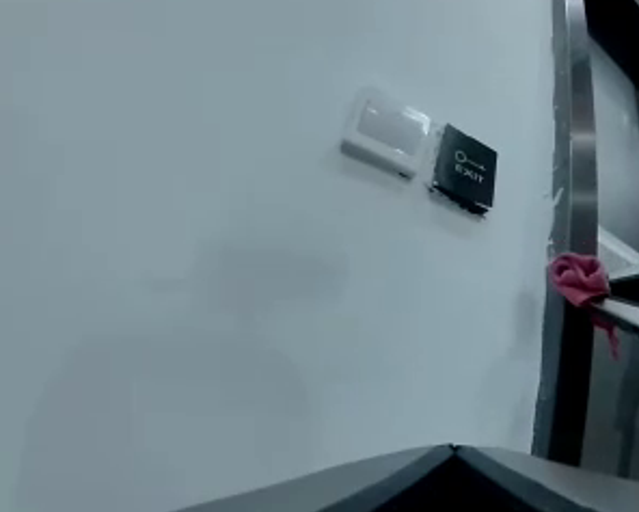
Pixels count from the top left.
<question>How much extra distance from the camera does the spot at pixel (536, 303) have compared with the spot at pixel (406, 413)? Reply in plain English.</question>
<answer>Estimated 5.3 cm.</answer>
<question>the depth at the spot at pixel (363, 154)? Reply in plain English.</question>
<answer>The camera is 31.9 cm from the spot at pixel (363, 154).</answer>
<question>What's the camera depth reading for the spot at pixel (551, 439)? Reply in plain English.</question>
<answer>Its depth is about 27.4 cm.</answer>
